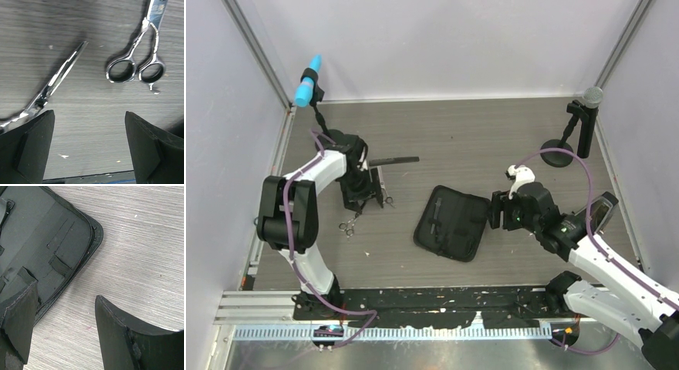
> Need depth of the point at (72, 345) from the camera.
257 mm
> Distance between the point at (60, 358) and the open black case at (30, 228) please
213 mm
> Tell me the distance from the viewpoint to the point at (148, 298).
246 mm
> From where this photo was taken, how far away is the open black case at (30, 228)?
254 mm
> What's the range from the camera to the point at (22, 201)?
253 mm
